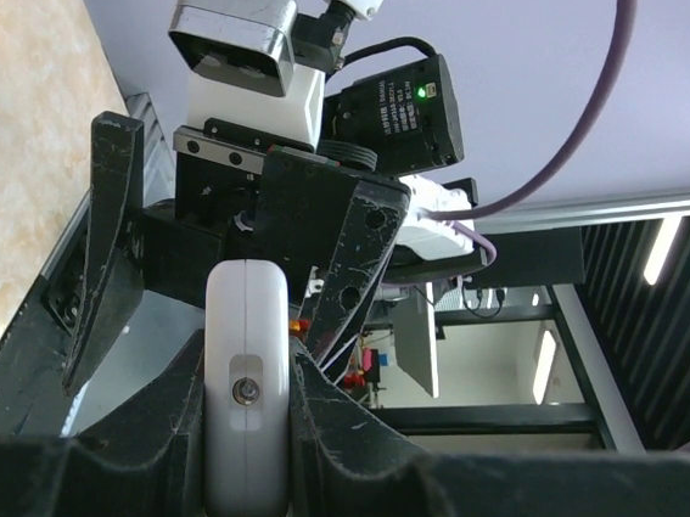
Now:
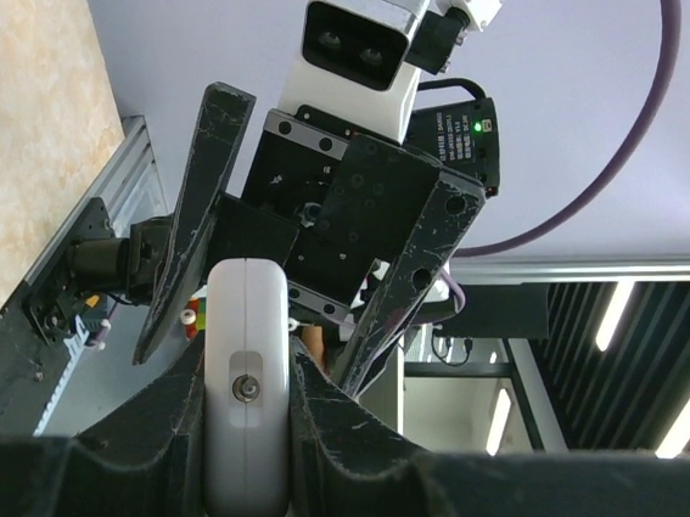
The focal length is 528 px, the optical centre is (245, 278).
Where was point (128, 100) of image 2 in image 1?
[130, 78]
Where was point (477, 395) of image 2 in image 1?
[520, 339]
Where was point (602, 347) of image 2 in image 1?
[651, 282]
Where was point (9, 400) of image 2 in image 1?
[38, 392]
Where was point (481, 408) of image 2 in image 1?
[525, 351]
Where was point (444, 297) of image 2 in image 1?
[468, 250]
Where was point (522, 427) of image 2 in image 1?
[569, 369]
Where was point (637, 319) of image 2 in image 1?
[686, 252]
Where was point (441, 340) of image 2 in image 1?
[471, 292]
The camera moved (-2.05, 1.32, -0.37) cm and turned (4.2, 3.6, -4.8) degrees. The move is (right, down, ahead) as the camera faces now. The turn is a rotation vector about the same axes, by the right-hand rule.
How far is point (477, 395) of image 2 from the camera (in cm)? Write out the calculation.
Same point in image 1: (520, 339)
Lens distortion: small
With the camera's turn undone = (520, 339) rotated by (-4.2, -3.6, 4.8) degrees = (475, 397)
Disparity in x = 475 − 477 = -2 px, too small to triangulate
Estimated depth ≈ 505.5 cm
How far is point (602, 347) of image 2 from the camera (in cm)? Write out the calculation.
Same point in image 1: (651, 282)
Lens distortion: small
With the camera's turn undone = (651, 282) rotated by (-4.2, -3.6, 4.8) degrees = (599, 351)
Disparity in y = 351 − 347 = 4 px, too small to triangulate
Estimated depth ≈ 355.4 cm
